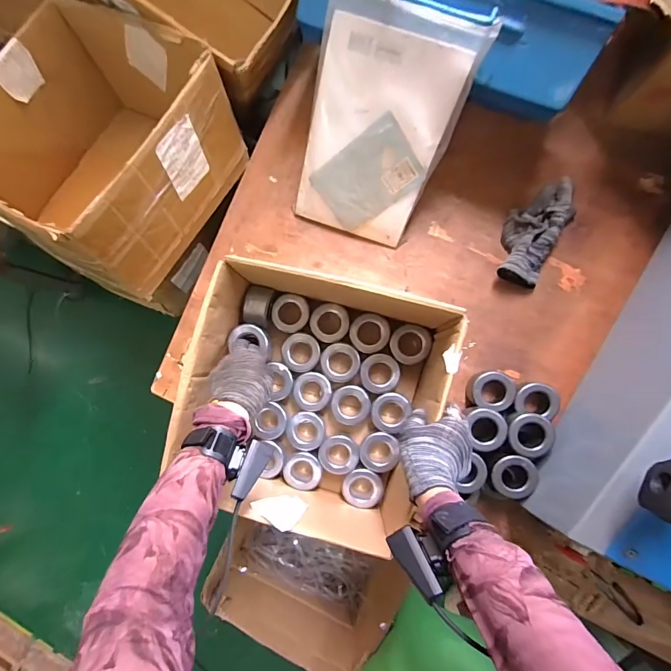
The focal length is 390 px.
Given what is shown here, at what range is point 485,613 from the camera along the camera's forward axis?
0.30 m

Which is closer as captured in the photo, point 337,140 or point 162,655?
point 162,655

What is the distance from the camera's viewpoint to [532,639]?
0.26m

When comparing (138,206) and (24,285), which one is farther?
(24,285)

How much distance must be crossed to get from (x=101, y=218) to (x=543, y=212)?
61.5 cm

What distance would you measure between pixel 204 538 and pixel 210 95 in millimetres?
558

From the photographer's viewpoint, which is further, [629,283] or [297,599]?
[297,599]

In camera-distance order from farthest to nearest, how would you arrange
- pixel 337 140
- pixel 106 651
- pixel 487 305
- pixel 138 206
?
pixel 487 305, pixel 337 140, pixel 138 206, pixel 106 651

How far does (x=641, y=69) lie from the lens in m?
0.61

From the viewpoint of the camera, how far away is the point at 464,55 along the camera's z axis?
505mm

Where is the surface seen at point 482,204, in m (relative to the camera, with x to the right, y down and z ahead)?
(0.219, -0.195, 0.660)

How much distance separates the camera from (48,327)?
1421 mm

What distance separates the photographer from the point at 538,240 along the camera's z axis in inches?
24.65

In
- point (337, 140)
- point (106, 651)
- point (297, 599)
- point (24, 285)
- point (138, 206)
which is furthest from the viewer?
point (24, 285)

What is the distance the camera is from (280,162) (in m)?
0.67

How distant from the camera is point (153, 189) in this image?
52.0 centimetres

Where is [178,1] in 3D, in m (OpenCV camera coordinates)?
(-0.276, -0.558, 0.701)

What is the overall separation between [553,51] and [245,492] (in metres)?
0.59

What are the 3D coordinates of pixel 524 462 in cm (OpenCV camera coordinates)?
(26.1, 18.6, 56.4)

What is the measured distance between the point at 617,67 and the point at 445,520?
0.66 m

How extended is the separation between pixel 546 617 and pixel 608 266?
54.4cm

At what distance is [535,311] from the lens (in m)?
0.65

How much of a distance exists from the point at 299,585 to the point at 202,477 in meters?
0.58
